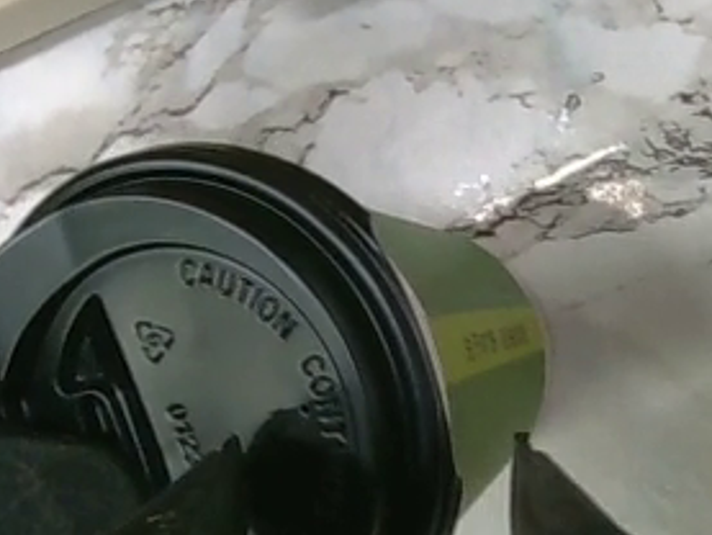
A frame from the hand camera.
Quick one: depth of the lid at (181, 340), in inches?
roughly 6.0 in
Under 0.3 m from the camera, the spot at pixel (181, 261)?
yes
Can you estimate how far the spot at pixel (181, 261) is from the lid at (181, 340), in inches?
roughly 0.5 in
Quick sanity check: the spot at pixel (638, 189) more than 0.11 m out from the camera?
yes
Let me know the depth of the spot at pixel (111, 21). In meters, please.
roughly 0.305 m
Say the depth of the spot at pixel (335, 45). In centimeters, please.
roughly 27.4 cm
